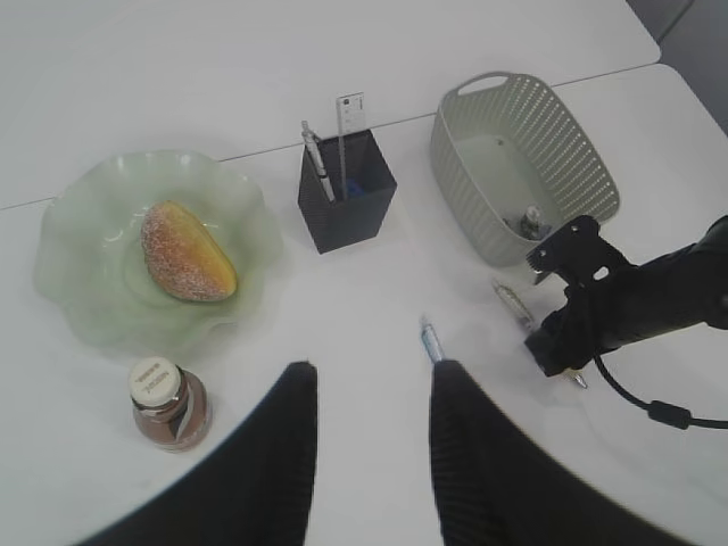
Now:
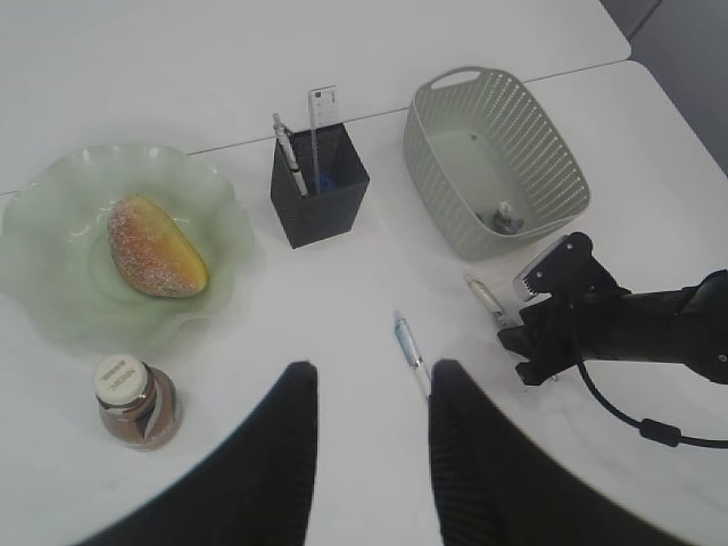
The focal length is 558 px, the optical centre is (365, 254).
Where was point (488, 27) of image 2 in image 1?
[515, 32]
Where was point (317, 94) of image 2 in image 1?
[345, 101]
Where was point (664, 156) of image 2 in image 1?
[696, 160]
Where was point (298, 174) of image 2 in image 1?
[326, 180]
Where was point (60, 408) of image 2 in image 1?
[95, 409]
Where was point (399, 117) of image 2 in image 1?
[426, 123]
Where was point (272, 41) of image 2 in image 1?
[300, 49]
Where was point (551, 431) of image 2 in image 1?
[580, 439]
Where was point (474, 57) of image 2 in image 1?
[501, 62]
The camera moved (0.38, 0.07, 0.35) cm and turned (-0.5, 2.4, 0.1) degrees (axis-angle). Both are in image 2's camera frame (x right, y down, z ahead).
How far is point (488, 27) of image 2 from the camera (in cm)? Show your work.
In image 1: (515, 32)
Lens distortion: small
Corrected for the turn = (515, 32) rotated by (0.5, -2.4, -0.1) degrees = (490, 28)
Shift in x = 490 - 488 = 2 px, too small to triangulate
Depth by eye ~ 85.2 cm
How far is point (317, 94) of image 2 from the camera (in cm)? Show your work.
In image 1: (345, 101)
Lens distortion: small
Corrected for the turn = (345, 101) rotated by (0.5, -2.4, -0.1) degrees = (321, 95)
Shift in x = 321 - 317 = 4 px, too small to triangulate
Depth by eye ~ 54.5 cm
